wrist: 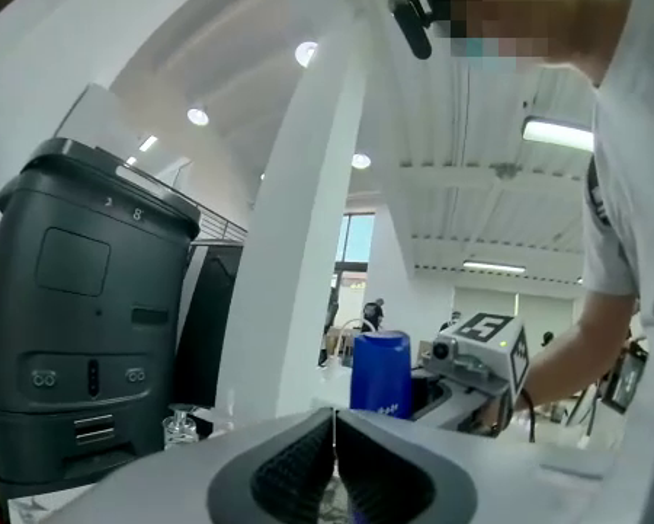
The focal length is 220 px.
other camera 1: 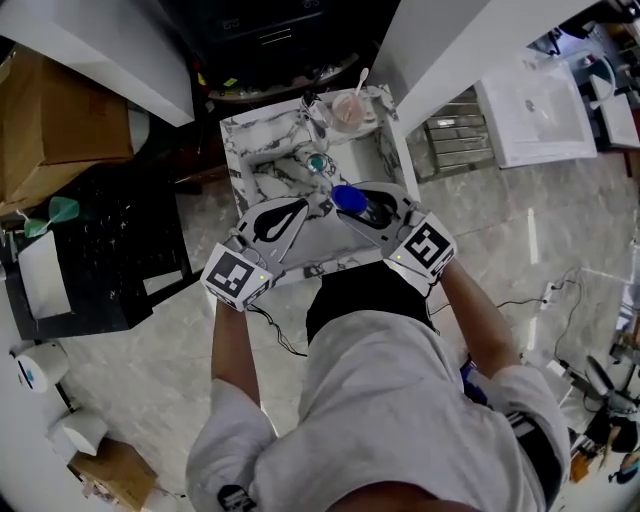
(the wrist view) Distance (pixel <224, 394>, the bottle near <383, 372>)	649 mm
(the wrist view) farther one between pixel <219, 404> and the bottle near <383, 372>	pixel <219, 404>
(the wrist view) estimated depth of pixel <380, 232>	5957 mm
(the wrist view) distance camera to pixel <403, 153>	2143 mm
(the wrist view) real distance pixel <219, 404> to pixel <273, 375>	255 mm
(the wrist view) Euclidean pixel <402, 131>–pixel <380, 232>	4162 mm
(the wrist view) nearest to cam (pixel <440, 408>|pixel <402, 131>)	pixel <440, 408>
